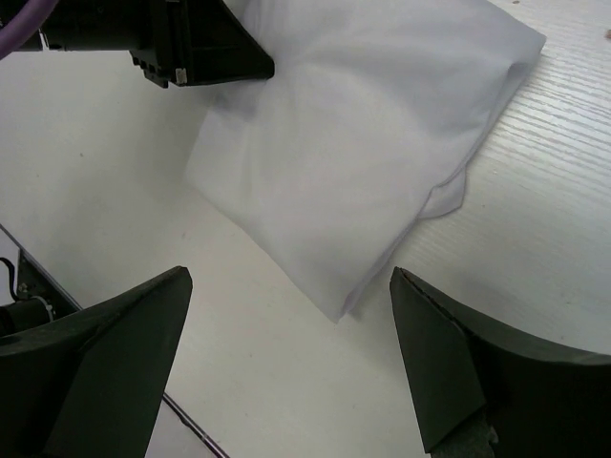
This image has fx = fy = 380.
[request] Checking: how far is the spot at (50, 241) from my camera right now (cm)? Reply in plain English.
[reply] The camera is separated from the spot at (50, 241) by 54.8 cm.
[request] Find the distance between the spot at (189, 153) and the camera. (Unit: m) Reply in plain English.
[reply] Seen from the camera, the spot at (189, 153) lies at a depth of 0.377 m.
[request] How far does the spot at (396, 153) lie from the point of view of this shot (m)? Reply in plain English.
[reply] The depth of the spot at (396, 153) is 0.272 m.
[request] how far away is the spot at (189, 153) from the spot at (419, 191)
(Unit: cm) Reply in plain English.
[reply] The actual distance between the spot at (419, 191) and the spot at (189, 153) is close to 23.3 cm.
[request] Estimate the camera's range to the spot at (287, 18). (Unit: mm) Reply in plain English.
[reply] The spot at (287, 18) lies at roughly 300 mm from the camera.
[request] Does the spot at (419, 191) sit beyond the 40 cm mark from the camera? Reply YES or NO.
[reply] NO
